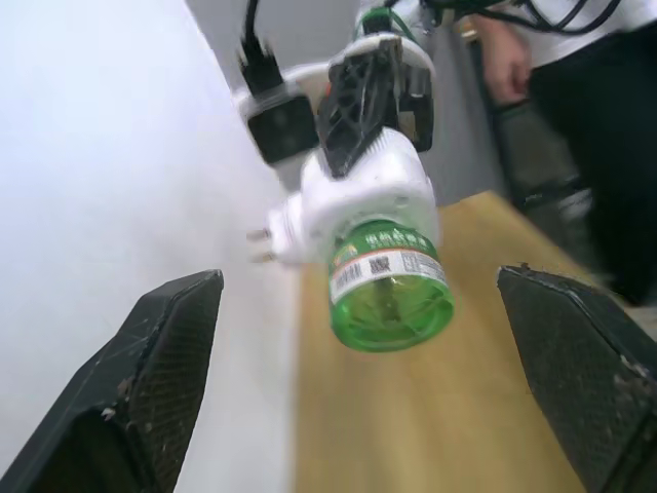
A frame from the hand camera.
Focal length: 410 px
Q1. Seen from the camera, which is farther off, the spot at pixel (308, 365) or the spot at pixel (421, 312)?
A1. spot at pixel (308, 365)

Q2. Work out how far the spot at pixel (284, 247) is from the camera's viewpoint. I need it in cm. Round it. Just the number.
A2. 17

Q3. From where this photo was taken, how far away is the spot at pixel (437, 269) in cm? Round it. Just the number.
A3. 13

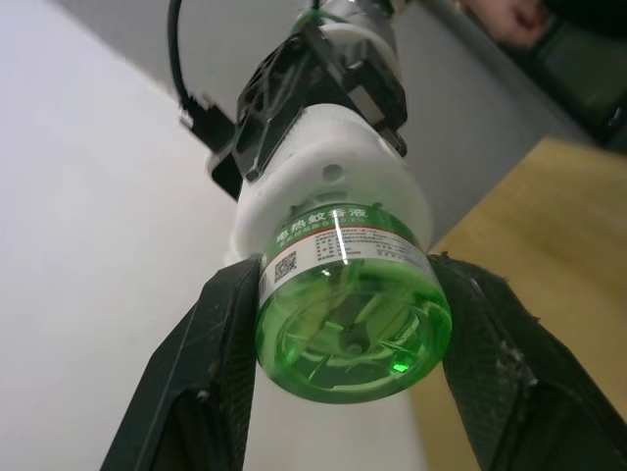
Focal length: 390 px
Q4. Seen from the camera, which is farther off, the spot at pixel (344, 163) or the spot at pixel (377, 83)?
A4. spot at pixel (377, 83)

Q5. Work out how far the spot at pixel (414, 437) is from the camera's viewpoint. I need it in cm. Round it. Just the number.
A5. 33

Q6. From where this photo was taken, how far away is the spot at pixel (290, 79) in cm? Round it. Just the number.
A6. 13

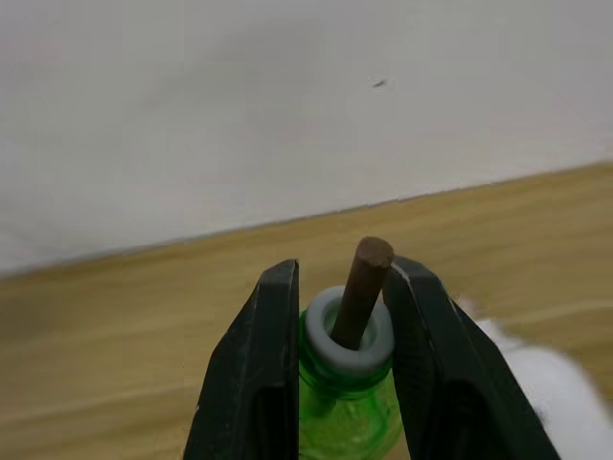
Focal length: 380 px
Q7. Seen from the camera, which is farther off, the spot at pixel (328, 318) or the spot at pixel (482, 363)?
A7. spot at pixel (328, 318)

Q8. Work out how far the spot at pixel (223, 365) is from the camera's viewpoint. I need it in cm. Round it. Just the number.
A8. 7

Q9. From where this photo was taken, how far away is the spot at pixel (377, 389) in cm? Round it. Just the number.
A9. 9

